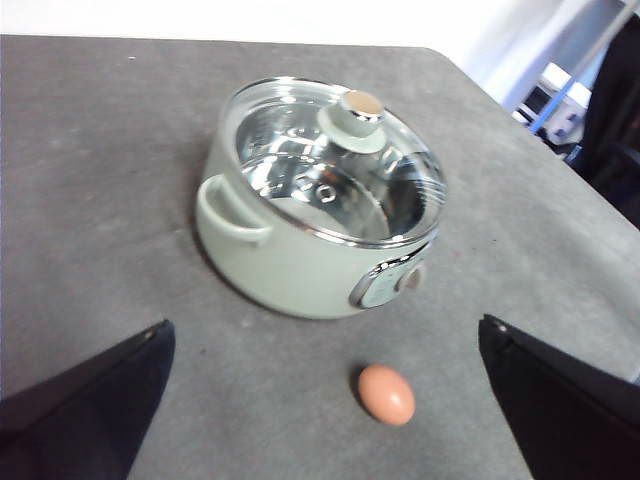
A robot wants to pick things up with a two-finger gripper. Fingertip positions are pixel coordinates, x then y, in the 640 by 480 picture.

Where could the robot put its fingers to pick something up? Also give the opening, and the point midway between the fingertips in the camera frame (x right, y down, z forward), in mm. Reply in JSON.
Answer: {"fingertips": [[347, 367], [415, 432]], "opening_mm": 85, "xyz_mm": [51, 151, 434]}

